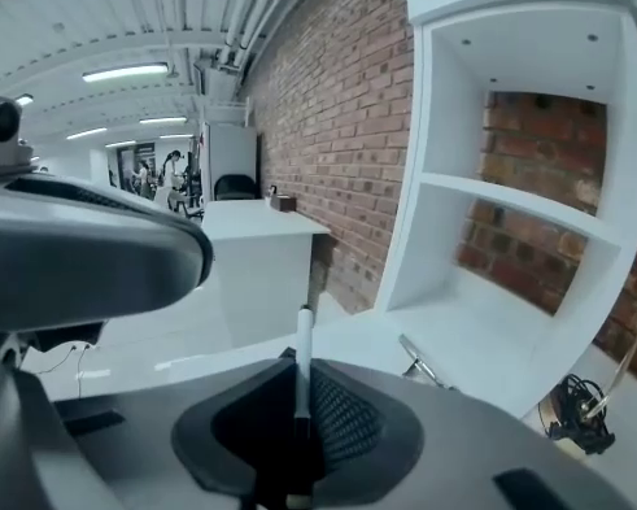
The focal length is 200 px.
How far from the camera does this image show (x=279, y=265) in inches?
36.02

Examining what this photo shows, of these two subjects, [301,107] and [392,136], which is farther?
[301,107]

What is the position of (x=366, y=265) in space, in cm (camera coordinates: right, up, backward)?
(20.4, -4.3, -82.0)

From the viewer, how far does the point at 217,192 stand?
1823 mm

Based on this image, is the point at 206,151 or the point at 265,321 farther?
the point at 206,151

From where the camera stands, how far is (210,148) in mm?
1688

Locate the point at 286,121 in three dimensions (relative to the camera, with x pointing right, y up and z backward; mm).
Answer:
(-238, 1037, -1344)

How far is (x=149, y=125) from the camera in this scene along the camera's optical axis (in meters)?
2.87

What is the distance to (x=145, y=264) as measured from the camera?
1.58 inches

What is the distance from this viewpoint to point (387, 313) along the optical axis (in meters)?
0.35

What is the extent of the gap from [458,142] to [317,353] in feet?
1.38

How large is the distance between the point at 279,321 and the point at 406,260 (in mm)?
911

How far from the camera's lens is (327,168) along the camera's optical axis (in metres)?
0.98

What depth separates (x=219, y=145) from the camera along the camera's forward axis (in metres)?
1.73

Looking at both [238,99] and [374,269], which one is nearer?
[374,269]

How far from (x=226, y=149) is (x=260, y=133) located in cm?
46.3

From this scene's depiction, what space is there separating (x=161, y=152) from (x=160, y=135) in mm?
372

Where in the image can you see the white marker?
(304, 374)
